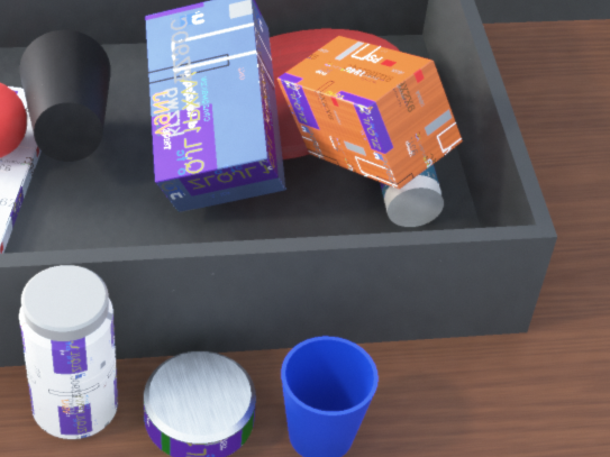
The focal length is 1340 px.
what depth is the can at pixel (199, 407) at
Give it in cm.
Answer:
100.2 cm
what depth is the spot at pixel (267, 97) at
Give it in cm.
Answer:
113.6 cm
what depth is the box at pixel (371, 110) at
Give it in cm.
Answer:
100.8 cm
